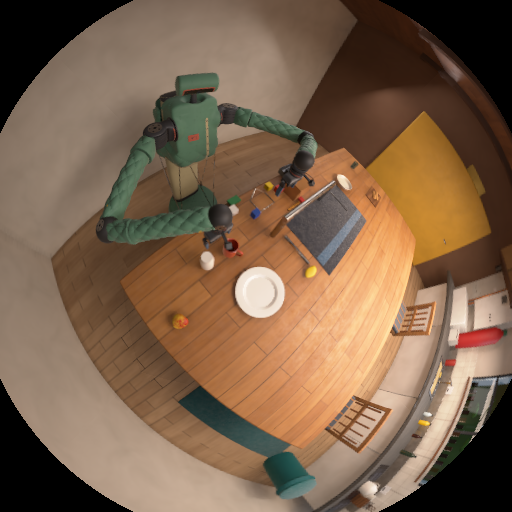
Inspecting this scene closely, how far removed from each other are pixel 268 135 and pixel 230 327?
3174 millimetres

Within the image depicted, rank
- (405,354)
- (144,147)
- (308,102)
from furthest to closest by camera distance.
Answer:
(308,102), (405,354), (144,147)

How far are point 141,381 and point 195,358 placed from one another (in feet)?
3.83

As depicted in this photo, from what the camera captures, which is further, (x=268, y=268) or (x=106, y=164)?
(x=106, y=164)

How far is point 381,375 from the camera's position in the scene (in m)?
1.75

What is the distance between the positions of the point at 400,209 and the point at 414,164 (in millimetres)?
969

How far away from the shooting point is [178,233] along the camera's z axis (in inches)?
20.56

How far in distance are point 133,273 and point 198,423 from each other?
1.68 m

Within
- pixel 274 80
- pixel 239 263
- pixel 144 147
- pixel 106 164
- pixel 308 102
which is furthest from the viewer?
pixel 308 102

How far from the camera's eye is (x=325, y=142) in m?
2.86

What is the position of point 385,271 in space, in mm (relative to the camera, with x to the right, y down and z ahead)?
(1199, 144, 1265)

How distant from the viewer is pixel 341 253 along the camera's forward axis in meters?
1.16

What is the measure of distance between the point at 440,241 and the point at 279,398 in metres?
3.81

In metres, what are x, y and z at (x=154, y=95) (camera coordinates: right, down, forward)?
(-0.959, -1.517, 0.891)

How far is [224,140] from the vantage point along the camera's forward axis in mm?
2226

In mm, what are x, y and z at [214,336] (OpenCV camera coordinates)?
(-212, 411, 791)

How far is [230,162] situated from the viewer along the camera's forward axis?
2.16 meters

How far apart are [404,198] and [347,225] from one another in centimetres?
238.0

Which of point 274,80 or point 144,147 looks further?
point 274,80

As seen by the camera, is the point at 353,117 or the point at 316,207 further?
the point at 353,117

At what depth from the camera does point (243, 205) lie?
1067 millimetres

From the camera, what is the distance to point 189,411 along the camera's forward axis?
1118 mm

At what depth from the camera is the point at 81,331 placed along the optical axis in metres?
1.03
